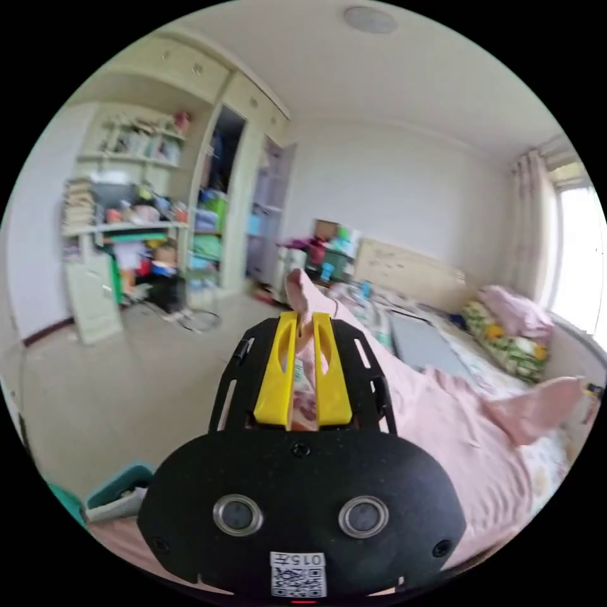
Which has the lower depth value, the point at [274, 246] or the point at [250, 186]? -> The point at [250, 186]
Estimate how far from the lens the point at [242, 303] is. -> Around 10.6 feet
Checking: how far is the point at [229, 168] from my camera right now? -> Around 8.4 feet
